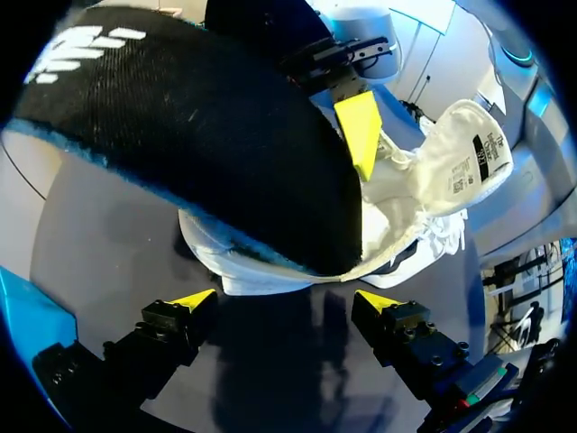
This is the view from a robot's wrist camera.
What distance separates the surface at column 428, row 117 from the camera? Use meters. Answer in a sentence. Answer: The distance from the camera to the surface at column 428, row 117 is 1.681 meters.
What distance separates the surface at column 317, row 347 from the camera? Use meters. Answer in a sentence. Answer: The distance from the camera to the surface at column 317, row 347 is 0.147 meters.
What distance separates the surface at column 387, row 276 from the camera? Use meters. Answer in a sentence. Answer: The distance from the camera to the surface at column 387, row 276 is 0.156 meters.
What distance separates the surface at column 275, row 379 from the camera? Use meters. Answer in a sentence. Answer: The distance from the camera to the surface at column 275, row 379 is 0.130 meters.
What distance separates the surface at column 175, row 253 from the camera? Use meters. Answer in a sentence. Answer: The distance from the camera to the surface at column 175, row 253 is 0.174 meters.
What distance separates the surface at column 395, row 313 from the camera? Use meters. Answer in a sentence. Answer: The distance from the camera to the surface at column 395, row 313 is 0.069 meters.
